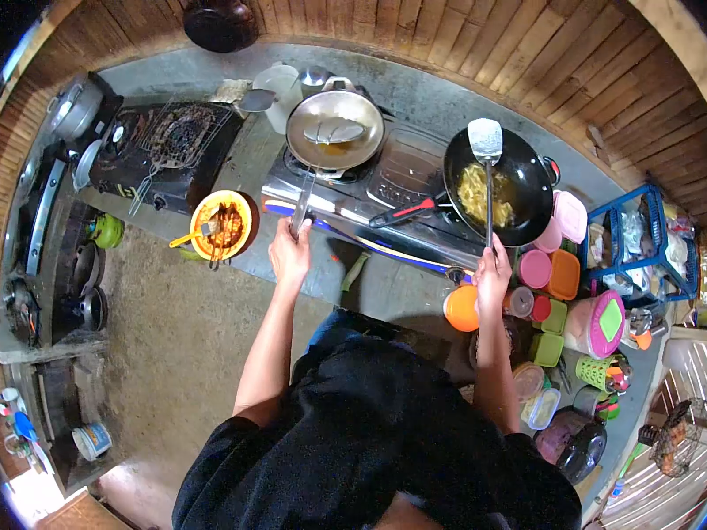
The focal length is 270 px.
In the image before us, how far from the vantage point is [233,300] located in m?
1.40

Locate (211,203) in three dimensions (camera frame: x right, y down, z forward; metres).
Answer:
(-0.444, -0.195, 0.753)

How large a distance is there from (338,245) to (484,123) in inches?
19.72

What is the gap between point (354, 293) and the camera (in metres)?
0.76

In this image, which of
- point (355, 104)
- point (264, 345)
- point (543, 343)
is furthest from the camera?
point (543, 343)

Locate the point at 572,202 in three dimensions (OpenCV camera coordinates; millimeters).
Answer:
(739, -224, 682)

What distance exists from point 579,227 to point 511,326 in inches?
17.10

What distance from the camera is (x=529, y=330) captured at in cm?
70.3

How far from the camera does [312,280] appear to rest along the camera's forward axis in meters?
0.75

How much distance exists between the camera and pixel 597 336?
54.2cm

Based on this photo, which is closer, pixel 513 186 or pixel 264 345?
pixel 264 345

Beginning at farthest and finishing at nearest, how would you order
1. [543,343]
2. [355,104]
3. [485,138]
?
1. [543,343]
2. [355,104]
3. [485,138]

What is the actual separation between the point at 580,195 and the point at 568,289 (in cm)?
34.6

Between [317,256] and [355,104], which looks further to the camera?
[317,256]

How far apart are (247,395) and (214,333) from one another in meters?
1.24

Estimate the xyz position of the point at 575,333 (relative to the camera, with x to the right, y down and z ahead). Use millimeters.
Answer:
(711, 212, 630)

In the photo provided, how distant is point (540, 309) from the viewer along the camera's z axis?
2.158 feet

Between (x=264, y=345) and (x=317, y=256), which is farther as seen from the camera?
(x=317, y=256)

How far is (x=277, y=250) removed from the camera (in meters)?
0.47

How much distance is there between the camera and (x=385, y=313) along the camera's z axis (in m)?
0.77

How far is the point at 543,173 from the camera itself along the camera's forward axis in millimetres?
575

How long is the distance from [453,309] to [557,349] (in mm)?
430

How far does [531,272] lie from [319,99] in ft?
2.45
